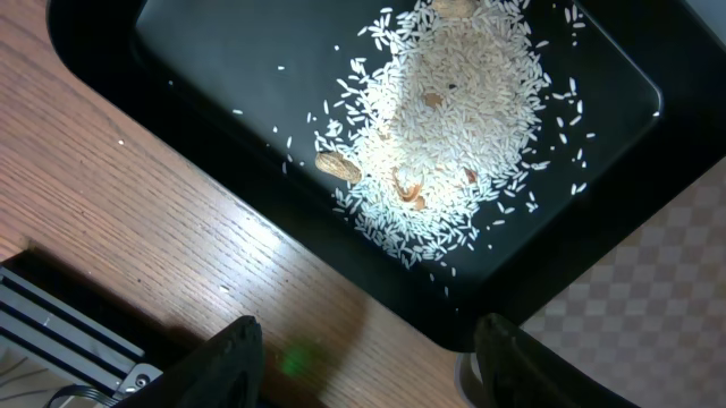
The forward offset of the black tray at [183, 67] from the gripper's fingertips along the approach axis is 0.14 m.
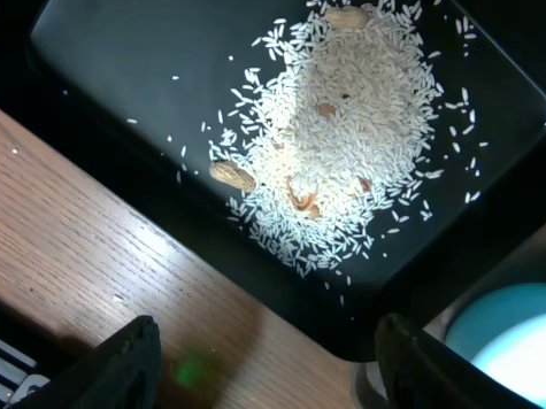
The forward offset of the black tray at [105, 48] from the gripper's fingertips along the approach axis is 0.14 m.
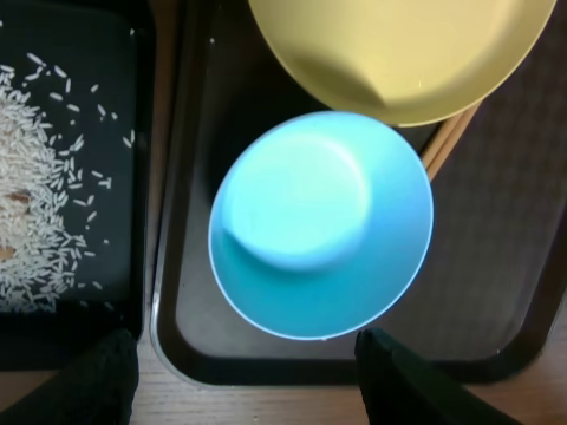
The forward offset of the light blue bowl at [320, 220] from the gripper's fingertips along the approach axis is 0.14 m.
